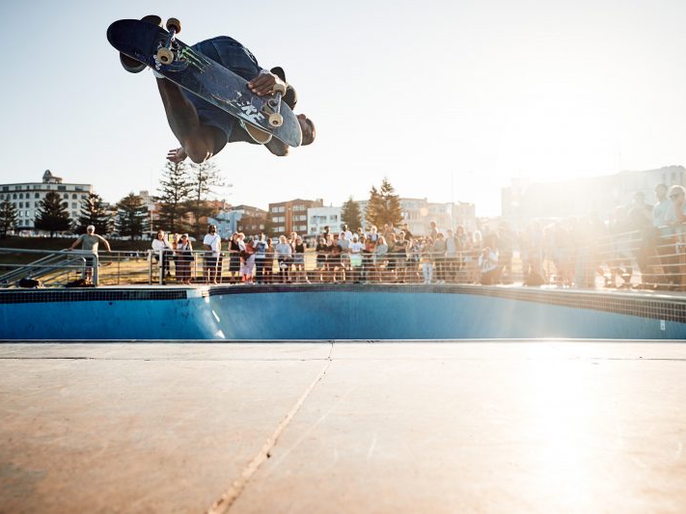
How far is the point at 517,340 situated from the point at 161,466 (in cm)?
304

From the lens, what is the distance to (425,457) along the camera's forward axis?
4.32ft

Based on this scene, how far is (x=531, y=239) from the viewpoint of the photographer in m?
11.0

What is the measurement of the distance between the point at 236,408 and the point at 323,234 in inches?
488

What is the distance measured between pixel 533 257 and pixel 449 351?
28.2 ft

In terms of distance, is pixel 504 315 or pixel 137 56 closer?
pixel 137 56

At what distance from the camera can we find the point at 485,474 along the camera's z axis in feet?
3.95

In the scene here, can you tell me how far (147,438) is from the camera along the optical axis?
146 cm

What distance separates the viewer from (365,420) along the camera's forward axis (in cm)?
166

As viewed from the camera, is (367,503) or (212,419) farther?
(212,419)

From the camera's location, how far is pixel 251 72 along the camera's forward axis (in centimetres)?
568

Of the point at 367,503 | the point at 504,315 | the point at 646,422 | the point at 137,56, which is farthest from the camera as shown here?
the point at 504,315

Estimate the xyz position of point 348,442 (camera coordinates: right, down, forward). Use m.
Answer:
(0.02, 0.57, 1.44)

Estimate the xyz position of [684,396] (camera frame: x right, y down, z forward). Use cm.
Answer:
(142, 58, 196)

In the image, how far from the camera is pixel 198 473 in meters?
1.19

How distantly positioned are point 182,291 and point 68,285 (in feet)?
8.91

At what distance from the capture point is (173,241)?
15590 millimetres

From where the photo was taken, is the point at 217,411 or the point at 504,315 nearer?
the point at 217,411

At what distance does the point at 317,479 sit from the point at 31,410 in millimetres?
1278

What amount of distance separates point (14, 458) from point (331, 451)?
0.89 metres

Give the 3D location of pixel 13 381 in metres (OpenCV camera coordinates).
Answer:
(-1.62, 0.61, 2.26)

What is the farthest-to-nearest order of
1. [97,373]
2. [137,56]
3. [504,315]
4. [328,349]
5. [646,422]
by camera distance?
1. [504,315]
2. [137,56]
3. [328,349]
4. [97,373]
5. [646,422]

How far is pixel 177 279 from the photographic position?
12671 mm
